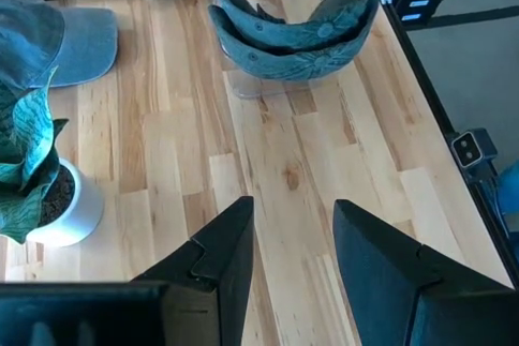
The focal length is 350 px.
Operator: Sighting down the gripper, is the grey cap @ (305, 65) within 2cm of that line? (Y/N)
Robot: N.
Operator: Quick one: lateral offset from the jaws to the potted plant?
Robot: For the potted plant: 25.8cm left.
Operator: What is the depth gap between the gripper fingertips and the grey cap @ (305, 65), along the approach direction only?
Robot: The grey cap @ (305, 65): 29.6cm.
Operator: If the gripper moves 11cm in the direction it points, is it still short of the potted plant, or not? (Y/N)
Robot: Y.
